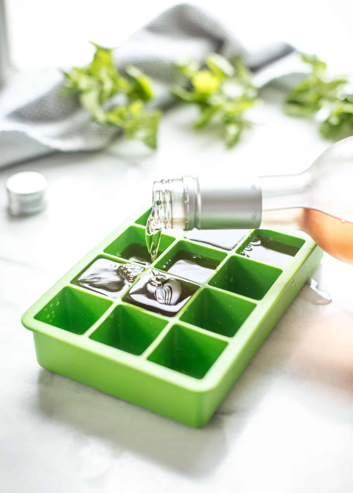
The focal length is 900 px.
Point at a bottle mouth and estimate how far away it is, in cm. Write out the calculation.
Location: (168, 204)
Edge pixels: (167, 228), (169, 179)
Apparent size = sqrt((169 - 167)^2 + (228 - 179)^2) = 49 px
True size: about 2.7 cm
Distance from the camera = focal length * true size / apparent size = 900 * 2.7 / 49 = 49.6 cm
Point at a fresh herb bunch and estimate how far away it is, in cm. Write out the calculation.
Location: (111, 85)
Edge pixels: (83, 67), (157, 131)
Apparent size = sqrt((157 - 83)^2 + (131 - 67)^2) = 98 px
True size: about 7.7 cm
Distance from the camera = focal length * true size / apparent size = 900 * 7.7 / 98 = 70.7 cm
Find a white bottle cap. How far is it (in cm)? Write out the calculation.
Location: (26, 192)
Edge pixels: (20, 215), (32, 171)
Apparent size = sqrt((32 - 20)^2 + (215 - 171)^2) = 46 px
True size: about 3.2 cm
Distance from the camera = focal length * true size / apparent size = 900 * 3.2 / 46 = 62.6 cm
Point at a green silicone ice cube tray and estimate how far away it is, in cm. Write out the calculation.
Location: (170, 340)
Edge pixels: (37, 358), (316, 264)
Apparent size = sqrt((316 - 37)^2 + (358 - 264)^2) = 294 px
True size: about 16.1 cm
Distance from the camera = focal length * true size / apparent size = 900 * 16.1 / 294 = 49.3 cm
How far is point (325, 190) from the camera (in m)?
0.494
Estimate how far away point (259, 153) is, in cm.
71.0
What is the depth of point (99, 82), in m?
0.704
